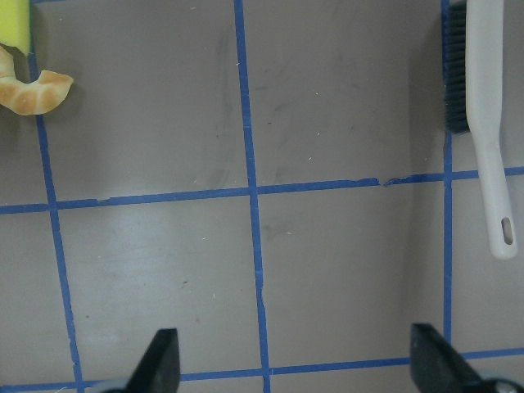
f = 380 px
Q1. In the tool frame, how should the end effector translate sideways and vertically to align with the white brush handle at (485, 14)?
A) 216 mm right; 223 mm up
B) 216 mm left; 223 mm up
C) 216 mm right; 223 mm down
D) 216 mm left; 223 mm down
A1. A)

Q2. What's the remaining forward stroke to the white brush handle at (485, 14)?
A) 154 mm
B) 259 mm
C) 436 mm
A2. B)

